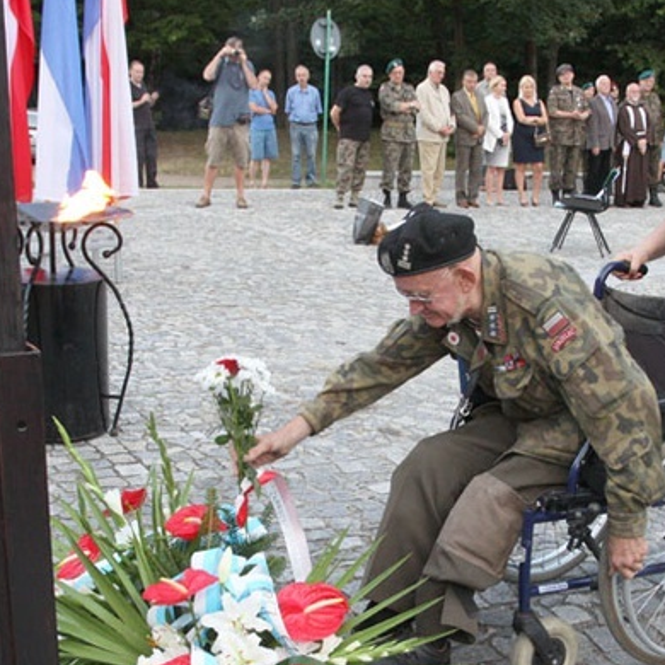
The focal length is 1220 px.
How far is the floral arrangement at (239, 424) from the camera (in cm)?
332.6
